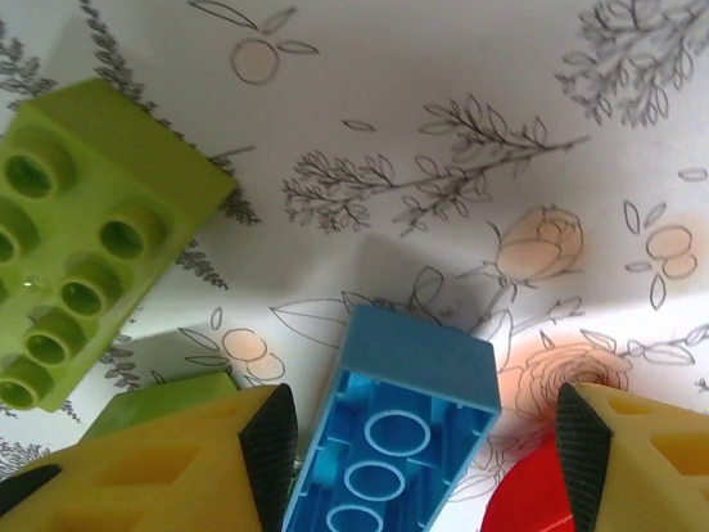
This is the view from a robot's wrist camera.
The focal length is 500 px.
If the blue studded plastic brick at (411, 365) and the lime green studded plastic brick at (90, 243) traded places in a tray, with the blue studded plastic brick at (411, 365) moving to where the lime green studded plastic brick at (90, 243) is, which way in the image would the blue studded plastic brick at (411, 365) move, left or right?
left
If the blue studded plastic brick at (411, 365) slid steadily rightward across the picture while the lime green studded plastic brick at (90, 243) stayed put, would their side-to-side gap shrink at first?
no
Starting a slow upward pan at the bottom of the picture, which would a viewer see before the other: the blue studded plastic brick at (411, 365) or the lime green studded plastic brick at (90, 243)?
the blue studded plastic brick
